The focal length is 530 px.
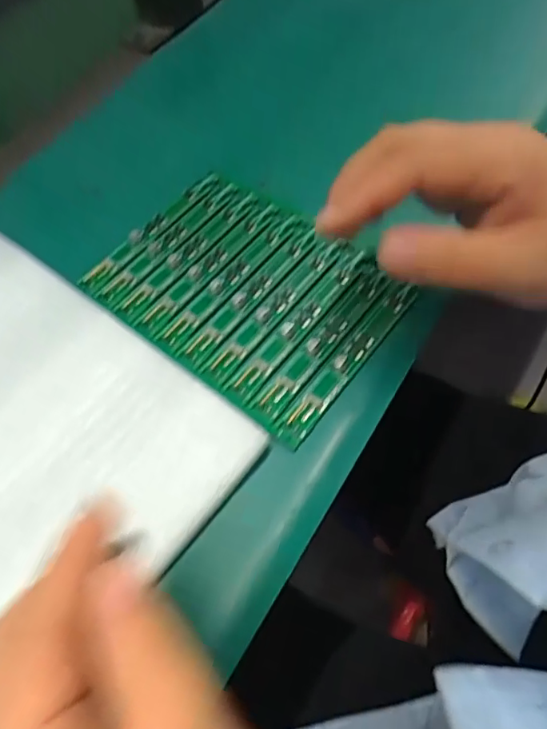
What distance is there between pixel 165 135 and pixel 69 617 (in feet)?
2.234

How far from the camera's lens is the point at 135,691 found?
0.407 ft

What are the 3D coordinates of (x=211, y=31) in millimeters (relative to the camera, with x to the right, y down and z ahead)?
(-63, -339, 541)

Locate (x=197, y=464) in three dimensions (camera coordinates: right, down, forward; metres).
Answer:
(-0.034, 0.045, 0.239)

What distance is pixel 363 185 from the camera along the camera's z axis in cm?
20.5

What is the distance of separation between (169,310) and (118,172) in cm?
52.6

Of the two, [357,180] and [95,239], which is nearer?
[357,180]

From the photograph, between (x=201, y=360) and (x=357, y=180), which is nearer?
(x=357, y=180)

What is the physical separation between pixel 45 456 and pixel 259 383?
0.105m

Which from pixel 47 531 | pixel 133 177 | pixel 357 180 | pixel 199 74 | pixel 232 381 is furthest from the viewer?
pixel 133 177

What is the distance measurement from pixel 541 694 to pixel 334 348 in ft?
0.549

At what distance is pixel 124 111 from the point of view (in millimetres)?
671

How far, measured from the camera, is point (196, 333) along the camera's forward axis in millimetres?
281

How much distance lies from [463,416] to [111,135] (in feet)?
1.838

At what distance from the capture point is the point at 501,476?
47.9 centimetres

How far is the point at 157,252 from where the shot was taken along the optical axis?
0.314 metres

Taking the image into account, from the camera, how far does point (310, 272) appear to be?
0.297 meters

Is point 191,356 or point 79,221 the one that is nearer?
point 191,356

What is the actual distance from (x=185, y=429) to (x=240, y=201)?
0.513 feet

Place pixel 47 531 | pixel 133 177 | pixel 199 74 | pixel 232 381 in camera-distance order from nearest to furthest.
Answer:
pixel 47 531 → pixel 232 381 → pixel 199 74 → pixel 133 177

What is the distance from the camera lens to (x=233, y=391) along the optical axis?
0.263 meters

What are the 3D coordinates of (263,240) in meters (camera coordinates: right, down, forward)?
(-0.006, -0.073, 0.310)

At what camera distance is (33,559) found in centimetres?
22.5
